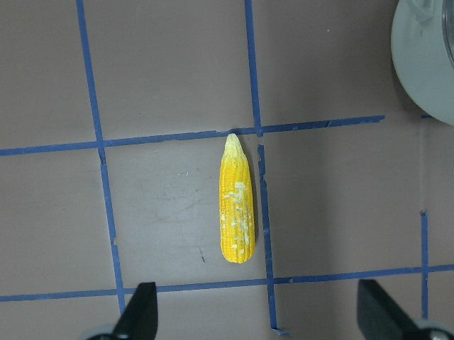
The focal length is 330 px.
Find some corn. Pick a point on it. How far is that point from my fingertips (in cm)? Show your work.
Where the fingertips would meet: at (254, 289), depth ≈ 16.0 cm
Corn: at (235, 188), depth ≈ 44.3 cm
Forward = object depth - fingertip depth = 44.3 - 16.0 = 28.3 cm
Right of the fingertips ≈ -0.3 cm
Down from the fingertips ≈ -3.5 cm
Distance = √(forward² + right² + down²) = √(28.3² + (-0.3)² + (-3.5)²) = 28.5 cm
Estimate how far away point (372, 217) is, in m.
0.493
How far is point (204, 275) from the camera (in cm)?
51.3
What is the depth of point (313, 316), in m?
0.518
